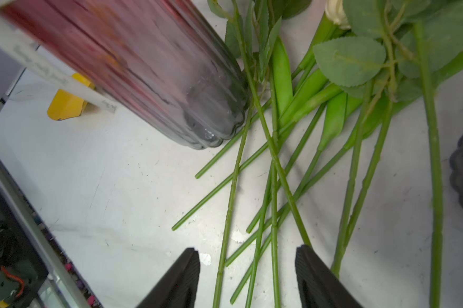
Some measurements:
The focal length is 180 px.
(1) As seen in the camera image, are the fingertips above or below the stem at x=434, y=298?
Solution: Above
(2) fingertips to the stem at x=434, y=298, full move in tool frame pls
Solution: 14.8 centimeters right / 7.0 centimeters down / 1.7 centimeters forward
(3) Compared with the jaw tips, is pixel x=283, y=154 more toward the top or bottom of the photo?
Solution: Top
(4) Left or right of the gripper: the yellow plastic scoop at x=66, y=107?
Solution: Left
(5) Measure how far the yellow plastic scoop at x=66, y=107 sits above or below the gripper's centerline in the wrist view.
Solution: 3.0 centimeters up
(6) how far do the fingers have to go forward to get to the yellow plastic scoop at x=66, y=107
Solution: 19.8 centimeters
